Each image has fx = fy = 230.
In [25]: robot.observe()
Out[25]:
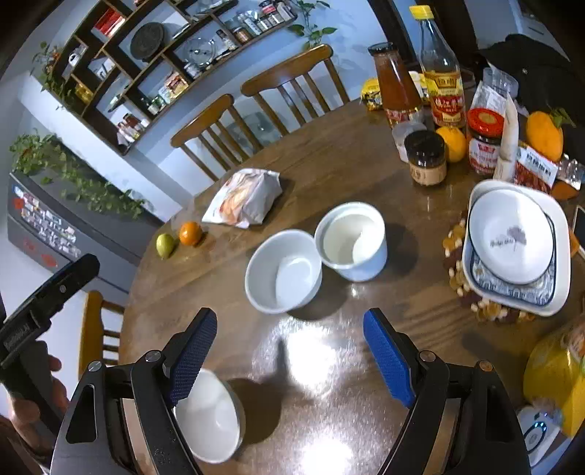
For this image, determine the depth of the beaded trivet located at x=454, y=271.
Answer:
Around 0.212m.
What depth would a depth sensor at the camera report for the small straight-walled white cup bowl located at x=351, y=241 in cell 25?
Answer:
Around 0.302m.
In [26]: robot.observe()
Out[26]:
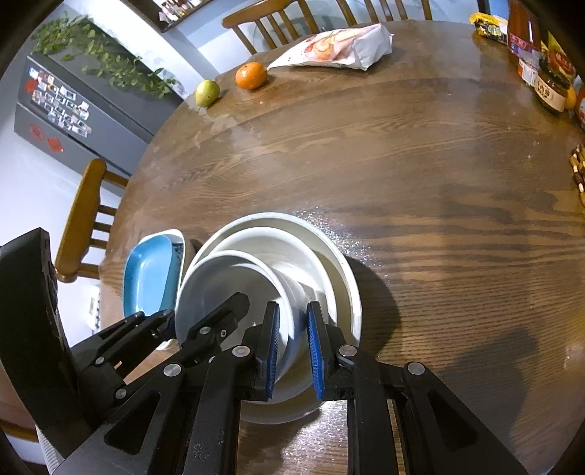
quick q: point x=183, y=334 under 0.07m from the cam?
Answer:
No.
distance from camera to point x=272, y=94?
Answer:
Around 0.315m.
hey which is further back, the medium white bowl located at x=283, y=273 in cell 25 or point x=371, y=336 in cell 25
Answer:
The medium white bowl located at x=283, y=273 in cell 25.
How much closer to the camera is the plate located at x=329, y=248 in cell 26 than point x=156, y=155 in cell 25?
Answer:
1.143m.
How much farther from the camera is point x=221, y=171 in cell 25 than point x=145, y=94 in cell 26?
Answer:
0.543m.
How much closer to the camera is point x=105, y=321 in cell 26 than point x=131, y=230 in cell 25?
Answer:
0.926m.
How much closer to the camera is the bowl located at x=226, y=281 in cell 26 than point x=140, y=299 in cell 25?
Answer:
0.446m.
